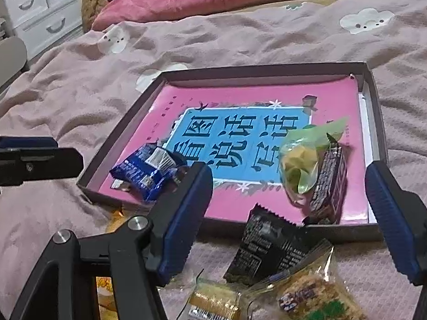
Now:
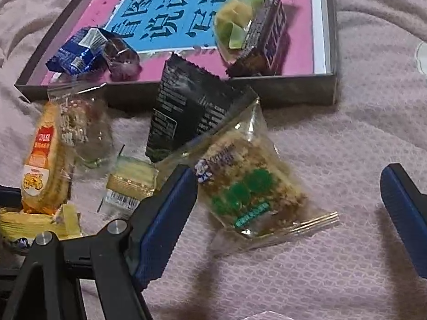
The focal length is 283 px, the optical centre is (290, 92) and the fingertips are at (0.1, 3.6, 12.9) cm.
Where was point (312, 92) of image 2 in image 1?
[369, 234]
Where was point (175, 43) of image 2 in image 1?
[243, 176]
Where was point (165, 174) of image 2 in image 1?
[247, 297]
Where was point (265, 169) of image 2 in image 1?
[338, 300]
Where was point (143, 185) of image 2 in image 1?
[227, 304]
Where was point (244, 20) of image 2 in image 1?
[309, 166]
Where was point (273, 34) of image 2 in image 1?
[337, 184]
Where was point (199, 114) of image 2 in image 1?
[280, 255]
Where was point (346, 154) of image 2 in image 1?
[395, 281]
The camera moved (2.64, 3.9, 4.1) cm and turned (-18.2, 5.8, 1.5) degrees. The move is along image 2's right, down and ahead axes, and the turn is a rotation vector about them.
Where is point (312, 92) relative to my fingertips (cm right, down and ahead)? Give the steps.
Match in image 1: (369, 234)
Lens distortion: too large to triangulate
Depth by eye: about 16.7 cm
Right of the camera = (x - centre x) * depth / focal length = (312 - 290) * 16.7 / 283 = 1.3 cm
Down from the camera = (y - centre y) * depth / focal length = (92 - 92) * 16.7 / 283 = 0.0 cm
Offset = (right, down, depth) - fingertips = (1.3, 0.0, 16.7) - (0.1, 3.6, 12.9) = (1.2, -3.6, 3.8) cm
Between the fingers? no
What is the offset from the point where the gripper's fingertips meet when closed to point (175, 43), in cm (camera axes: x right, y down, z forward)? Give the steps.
Match in image 1: (243, 176)
Lens distortion: too large to triangulate
Depth by eye: about 22.6 cm
Right of the camera: about -9.8 cm
Down from the camera: about -4.2 cm
Offset = (right, down, depth) - fingertips = (-9.8, -4.2, 22.6) - (0.1, 3.6, 12.9) = (-9.9, -7.8, 9.7) cm
Between the fingers? no
